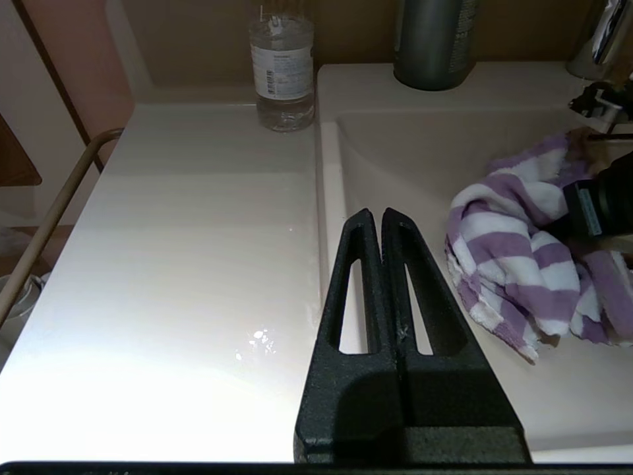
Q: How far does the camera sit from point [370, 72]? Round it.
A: 48 cm
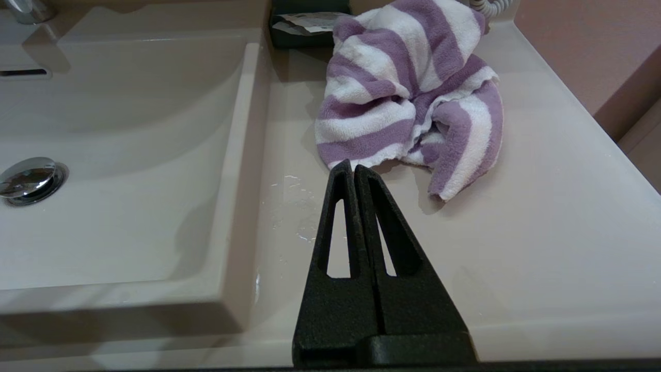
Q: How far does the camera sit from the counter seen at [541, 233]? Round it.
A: 27 cm
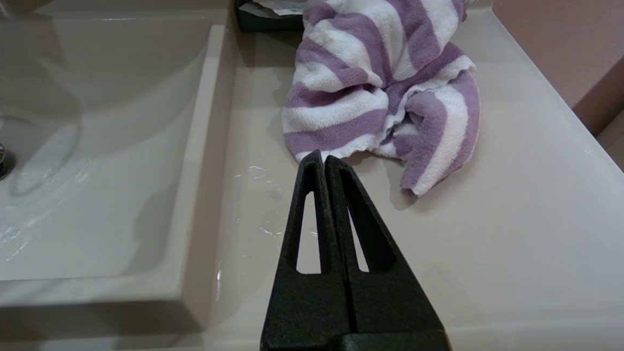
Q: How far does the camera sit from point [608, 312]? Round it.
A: 23 cm
